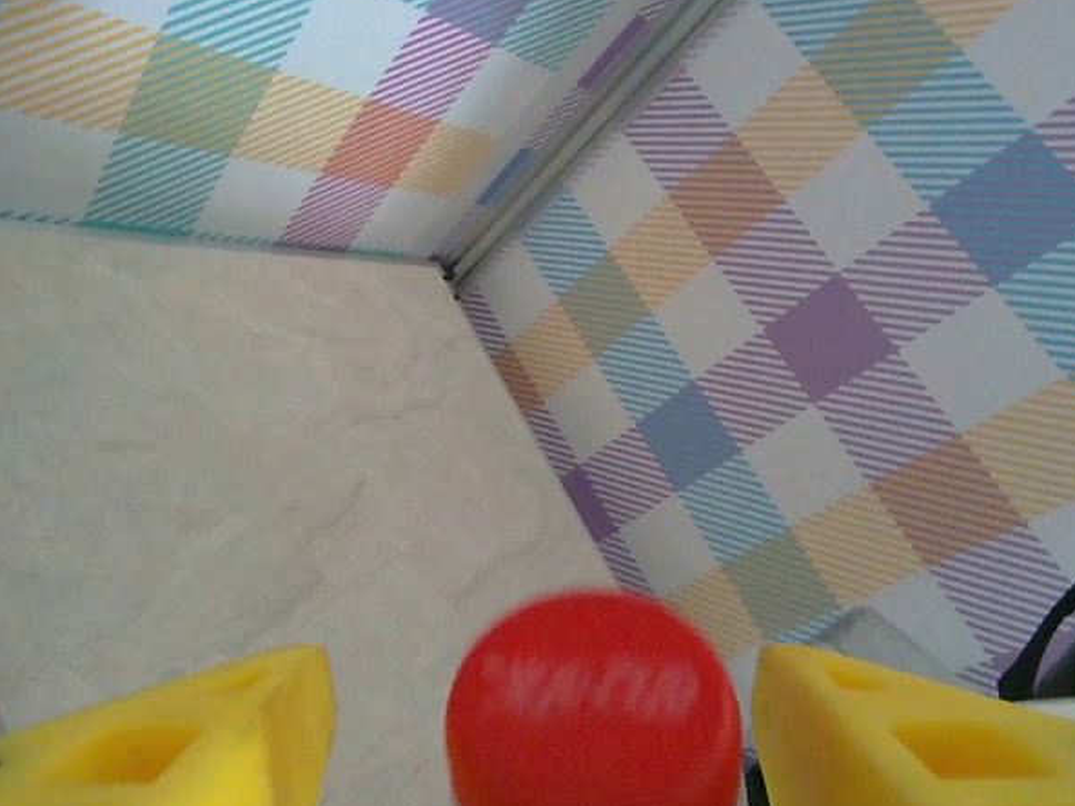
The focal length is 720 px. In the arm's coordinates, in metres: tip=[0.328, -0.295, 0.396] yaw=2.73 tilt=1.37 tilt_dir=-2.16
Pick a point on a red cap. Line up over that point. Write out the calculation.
Red cap: at (594, 723)
Spot straight below the gripper: (544, 682)
Offset right in the image ≈ -0.006 m (as if seen from straight overhead; perspective puts the point's pixel right of the landing spot)
Offset up in the image ≈ -0.013 m
Image right, in the arm's axes = (cos(yaw), sin(yaw)) = (cos(2.73), sin(2.73)) = (-0.916, 0.400)
Image up, in the arm's axes = (-sin(yaw), cos(yaw)) = (-0.400, -0.916)
Move = offset right × image right + offset up × image up = -0.006 × (-0.916, 0.400) + (-0.013) × (-0.400, -0.916) = (0.011, 0.010) m
Target = tip + move = (0.328, -0.295) + (0.011, 0.010) = (0.339, -0.285) m
Length of the move = √(0.011² + 0.010²) = 0.015 m
Already lined up (within 0.02 m)? 0.015 < 0.02, so yes
